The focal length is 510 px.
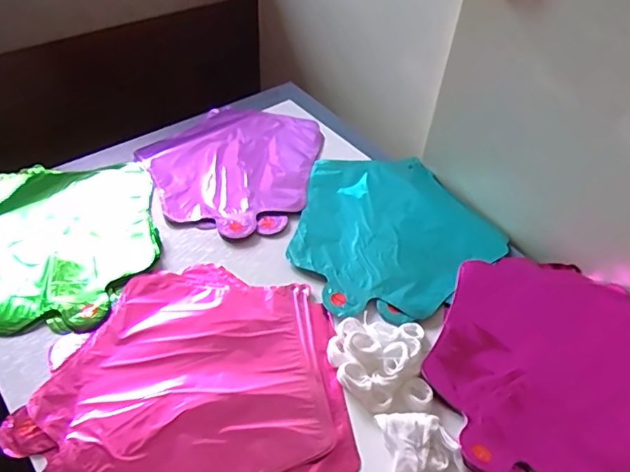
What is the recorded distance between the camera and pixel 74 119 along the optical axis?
0.953 m

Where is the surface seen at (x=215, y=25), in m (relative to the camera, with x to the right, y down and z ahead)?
(-0.193, -0.403, 0.986)

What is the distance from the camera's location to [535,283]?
21.57 inches

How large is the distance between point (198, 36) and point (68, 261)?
545 mm

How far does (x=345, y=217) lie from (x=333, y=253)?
0.197 feet

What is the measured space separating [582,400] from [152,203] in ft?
1.564

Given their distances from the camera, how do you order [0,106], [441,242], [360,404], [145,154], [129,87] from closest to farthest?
[360,404] → [441,242] → [145,154] → [0,106] → [129,87]

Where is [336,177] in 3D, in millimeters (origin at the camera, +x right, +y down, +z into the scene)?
(26, -74, 645)

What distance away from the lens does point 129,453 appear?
0.393m

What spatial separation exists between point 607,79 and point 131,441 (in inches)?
23.76

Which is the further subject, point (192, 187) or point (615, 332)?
point (192, 187)

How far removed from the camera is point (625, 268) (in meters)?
0.564

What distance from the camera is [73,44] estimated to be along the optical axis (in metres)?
0.904

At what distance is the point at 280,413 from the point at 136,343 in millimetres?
149

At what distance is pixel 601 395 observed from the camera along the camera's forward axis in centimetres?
45.9

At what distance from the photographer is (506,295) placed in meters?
0.528

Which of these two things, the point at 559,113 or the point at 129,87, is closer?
the point at 559,113

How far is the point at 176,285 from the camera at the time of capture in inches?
20.21

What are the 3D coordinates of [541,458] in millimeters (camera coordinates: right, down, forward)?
(182, 179, 414)

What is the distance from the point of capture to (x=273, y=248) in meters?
0.560

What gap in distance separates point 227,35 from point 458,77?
0.560 metres

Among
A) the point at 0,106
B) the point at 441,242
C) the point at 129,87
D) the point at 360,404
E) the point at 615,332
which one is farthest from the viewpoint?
the point at 129,87

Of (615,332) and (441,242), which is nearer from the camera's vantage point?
(615,332)
